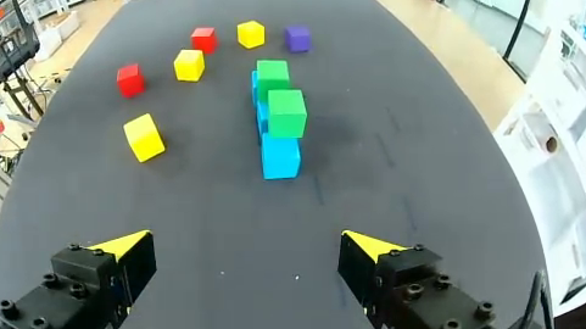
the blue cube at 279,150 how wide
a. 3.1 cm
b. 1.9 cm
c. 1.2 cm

a

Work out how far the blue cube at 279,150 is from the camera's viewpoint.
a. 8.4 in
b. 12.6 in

a

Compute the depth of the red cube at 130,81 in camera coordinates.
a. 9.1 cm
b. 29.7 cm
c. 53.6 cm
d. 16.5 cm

b

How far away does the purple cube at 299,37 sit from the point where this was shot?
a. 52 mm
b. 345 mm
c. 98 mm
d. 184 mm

b

